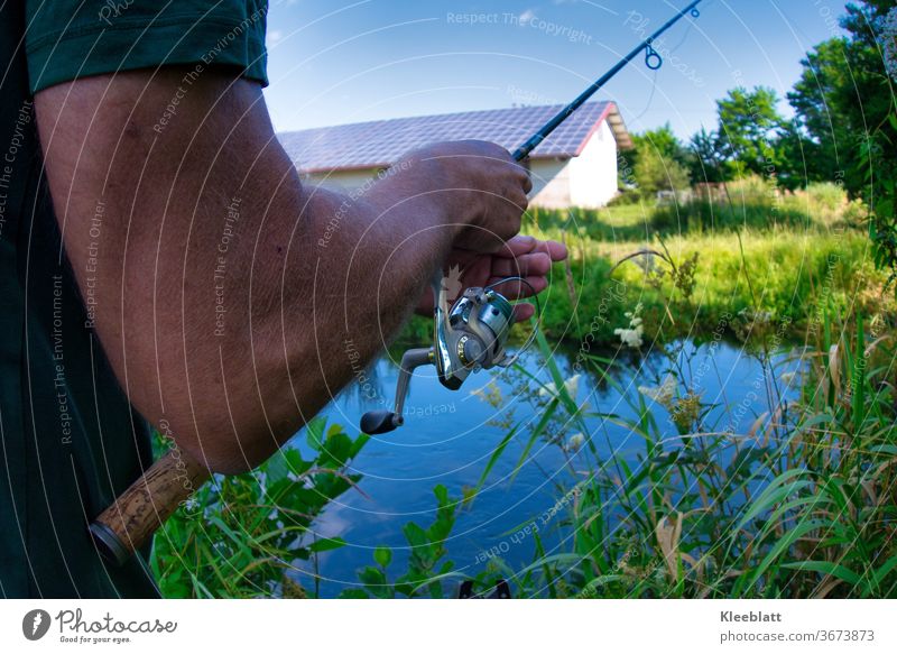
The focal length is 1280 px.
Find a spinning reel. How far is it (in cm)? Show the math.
Pixel: (455, 344)
Endpoints: (366, 432), (525, 279)
Apparent size = √((525 - 366)² + (432 - 279)²) = 221 px
True size ≈ 14.0 cm
Distance = focal length · true size / apparent size = 1280 · 14.0 / 221 = 81.1 cm
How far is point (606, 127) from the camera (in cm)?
99.7
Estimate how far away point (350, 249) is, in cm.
65.5
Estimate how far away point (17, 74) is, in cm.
64.6
